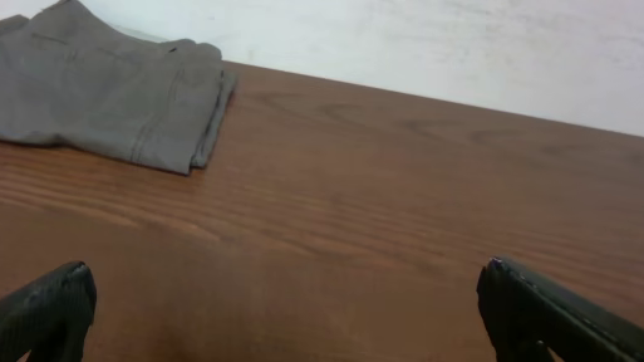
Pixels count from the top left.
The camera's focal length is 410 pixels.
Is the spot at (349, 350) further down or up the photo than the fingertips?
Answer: down
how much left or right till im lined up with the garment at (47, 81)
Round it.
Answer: 25cm to the left
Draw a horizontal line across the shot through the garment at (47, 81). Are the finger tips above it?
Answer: no
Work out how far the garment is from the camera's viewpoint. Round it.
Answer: 42cm
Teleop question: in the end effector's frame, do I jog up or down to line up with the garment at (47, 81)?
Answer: down
